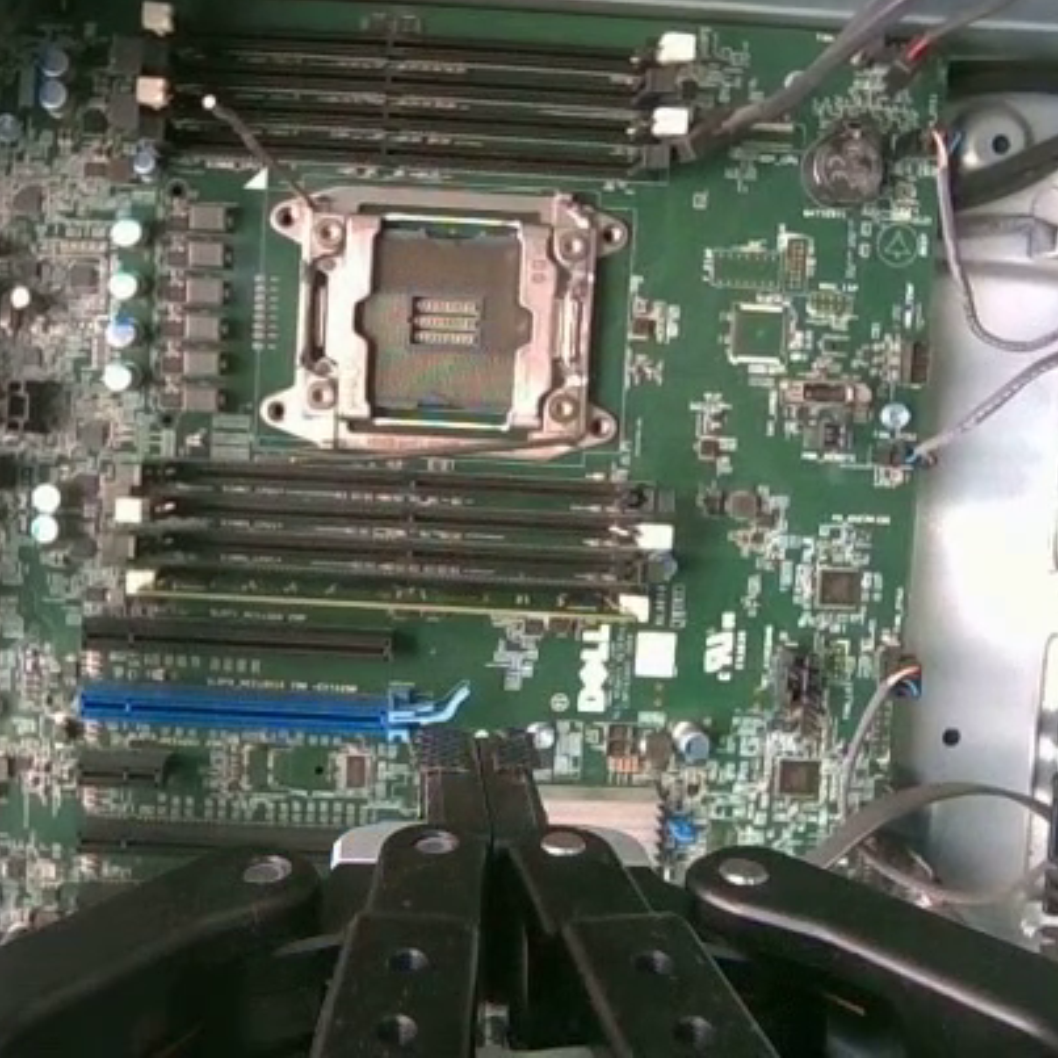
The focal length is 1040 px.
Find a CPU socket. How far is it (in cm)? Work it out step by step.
Pixel: (444, 321)
Edges: (297, 315), (588, 330)
Apparent size = sqrt((588 - 297)^2 + (330 - 315)^2) = 291 px
Actual size: about 8.5 cm
Depth = focal length * actual size / apparent size = 1040 * 8.5 / 291 = 30.4 cm
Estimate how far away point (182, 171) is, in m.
0.303
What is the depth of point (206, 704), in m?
0.303
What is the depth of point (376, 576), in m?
0.308
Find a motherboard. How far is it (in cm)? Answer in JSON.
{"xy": [392, 400], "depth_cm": 30.4}
